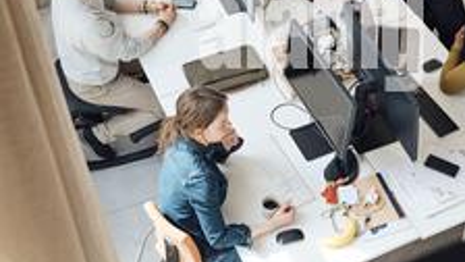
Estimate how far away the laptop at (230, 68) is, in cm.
386.9
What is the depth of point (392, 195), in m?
3.372
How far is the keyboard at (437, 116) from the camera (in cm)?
365.4
